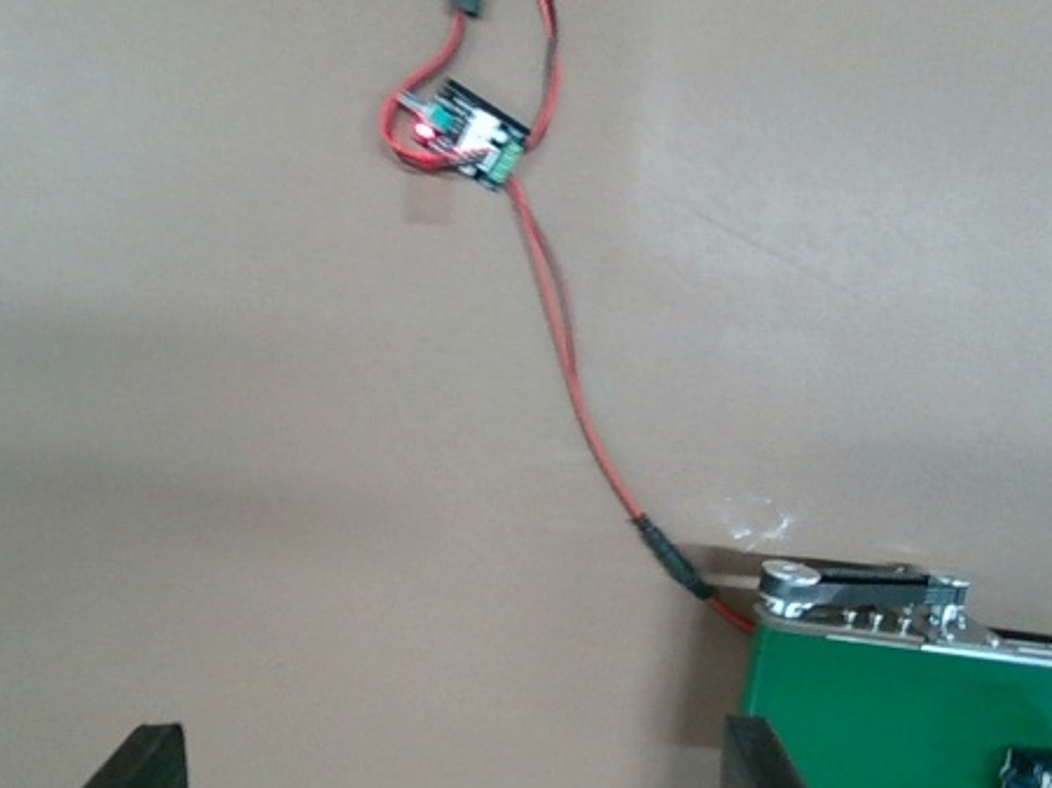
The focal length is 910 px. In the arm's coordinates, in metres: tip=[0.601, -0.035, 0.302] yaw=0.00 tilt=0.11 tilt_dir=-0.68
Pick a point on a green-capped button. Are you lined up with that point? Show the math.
Green-capped button: at (443, 120)
Spot straight below the gripper: (446, 425)
Error right in the picture ≈ 0.003 m
Error up in the picture ≈ 0.152 m
Picture right, in the arm's axes = (cos(yaw), sin(yaw)) = (cos(0.00), sin(0.00)) = (1.000, 0.000)
Picture up, in the arm's axes = (-sin(yaw), cos(yaw)) = (0.000, 1.000)
Move = error right × picture right + error up × picture up = 0.003 × (1.000, 0.000) + 0.152 × (0.000, 1.000) = (0.003, 0.152) m
Target = tip + move = (0.601, -0.035) + (0.003, 0.152) = (0.604, 0.117) m
Distance to move = √(0.003² + 0.152²) = 0.152 m
Lined up (within 0.02 m)? 0.152 ≥ 0.02, so no
